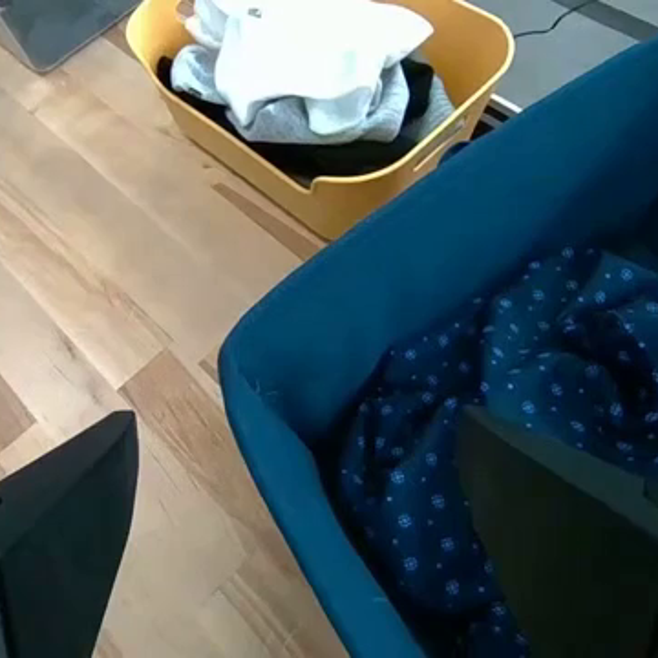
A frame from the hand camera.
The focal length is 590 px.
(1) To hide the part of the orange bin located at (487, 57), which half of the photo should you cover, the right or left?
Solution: Right
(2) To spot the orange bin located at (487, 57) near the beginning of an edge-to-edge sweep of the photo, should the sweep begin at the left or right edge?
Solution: Right
